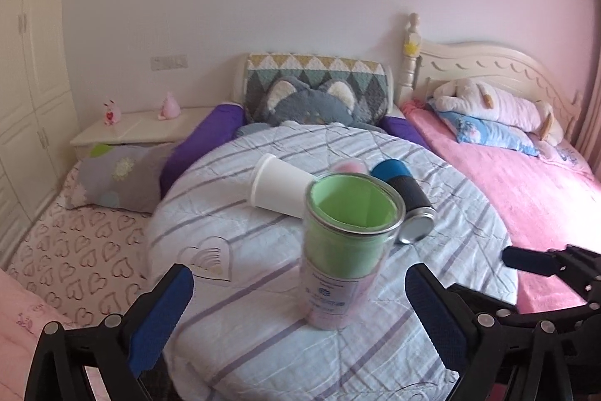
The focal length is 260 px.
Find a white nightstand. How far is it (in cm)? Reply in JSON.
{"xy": [136, 130], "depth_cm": 115.6}
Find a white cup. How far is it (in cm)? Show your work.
Position in the image: (279, 184)
Edges: (272, 210), (287, 162)
Size in pixels = √((287 - 272)² + (210 - 162)²) = 50 px
Actual size ≈ 6.4 cm
Depth = focal length · actual size / size in pixels = 260 · 6.4 / 50 = 33.3 cm
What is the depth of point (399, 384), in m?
0.168
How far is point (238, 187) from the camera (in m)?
0.389
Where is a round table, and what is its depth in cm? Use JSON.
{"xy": [261, 355], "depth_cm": 19.3}
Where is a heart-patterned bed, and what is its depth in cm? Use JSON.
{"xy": [81, 251], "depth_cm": 72.7}
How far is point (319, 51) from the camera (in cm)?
117.6
